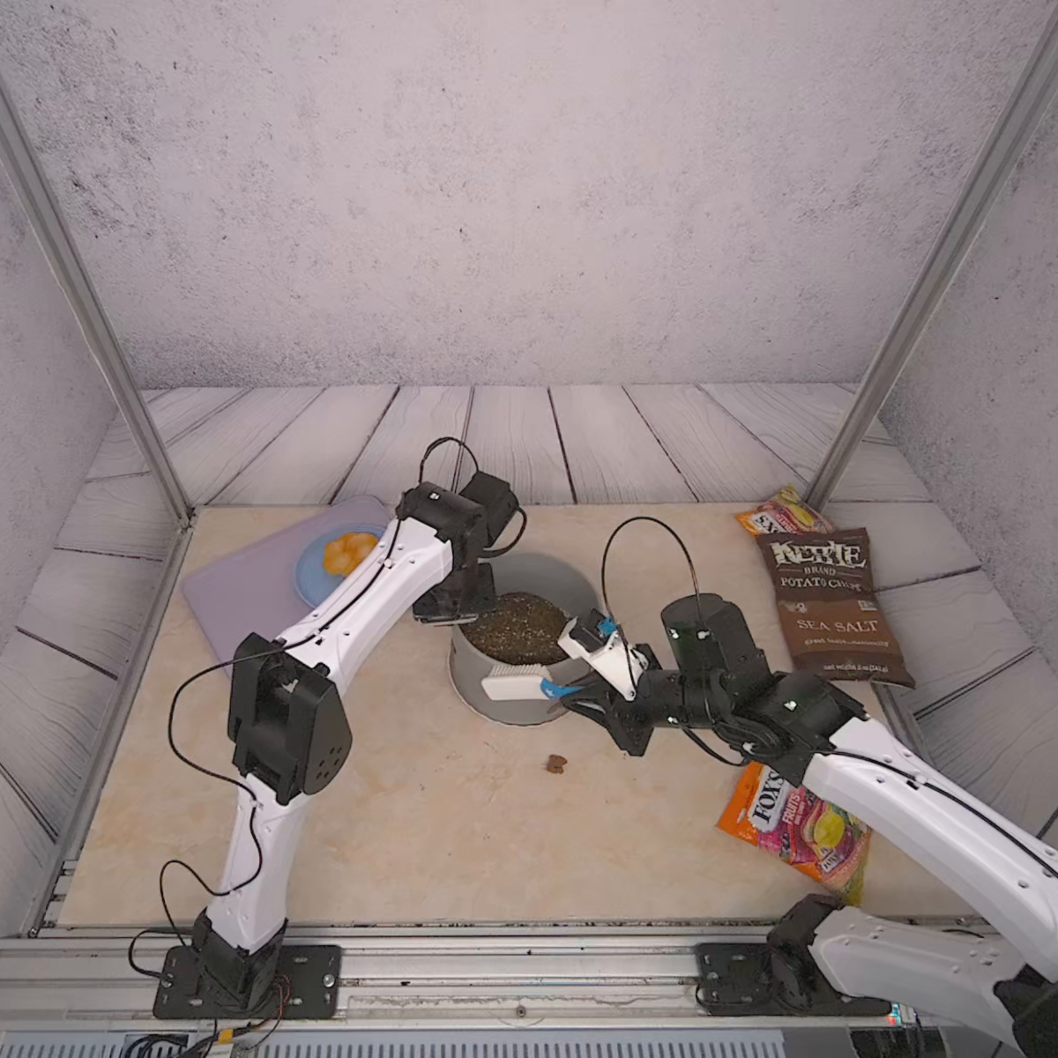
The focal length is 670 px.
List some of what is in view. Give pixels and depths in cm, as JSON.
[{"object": "orange Fox's candy bag", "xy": [786, 515], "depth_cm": 117.5}, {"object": "brown Kettle chips bag", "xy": [838, 631], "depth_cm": 103.0}]
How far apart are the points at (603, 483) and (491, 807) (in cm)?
62.6
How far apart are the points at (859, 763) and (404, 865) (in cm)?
55.5
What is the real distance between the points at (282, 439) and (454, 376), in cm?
32.5
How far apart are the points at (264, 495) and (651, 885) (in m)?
0.908
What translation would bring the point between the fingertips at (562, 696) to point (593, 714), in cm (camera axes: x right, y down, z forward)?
2.9, 1.3, -3.0
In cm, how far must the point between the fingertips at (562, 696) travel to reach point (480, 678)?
11.4
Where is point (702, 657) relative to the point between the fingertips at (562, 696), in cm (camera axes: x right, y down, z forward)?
9.1, -7.2, -18.0
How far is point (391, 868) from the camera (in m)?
0.834
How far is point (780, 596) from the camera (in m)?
1.078
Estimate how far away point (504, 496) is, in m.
0.748
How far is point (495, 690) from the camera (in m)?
0.816
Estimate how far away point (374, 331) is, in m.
1.010
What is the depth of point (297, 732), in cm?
52.7
